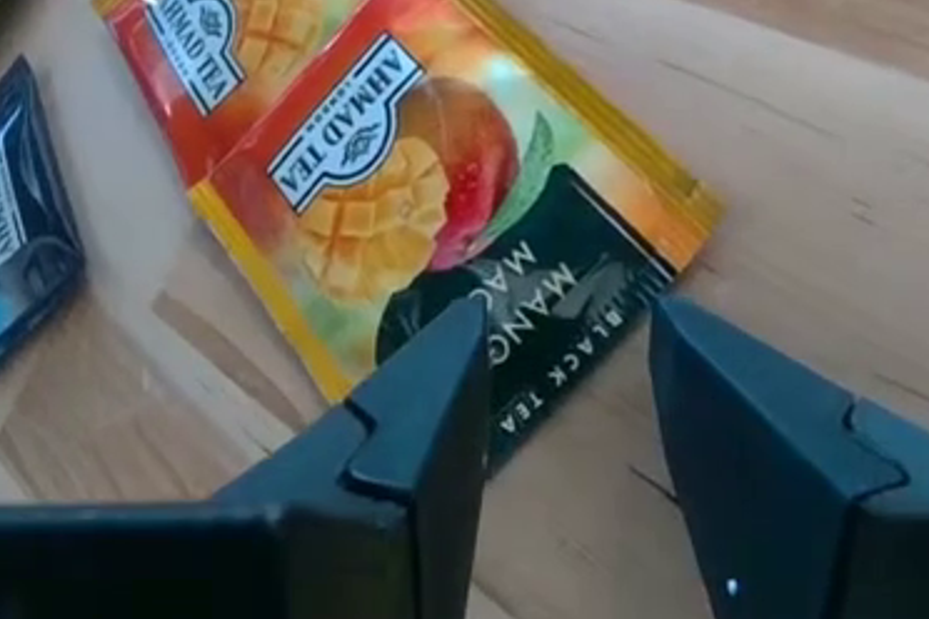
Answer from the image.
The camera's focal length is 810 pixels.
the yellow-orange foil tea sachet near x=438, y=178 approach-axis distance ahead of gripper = 0.028 metres
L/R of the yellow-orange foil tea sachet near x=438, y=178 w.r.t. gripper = Left
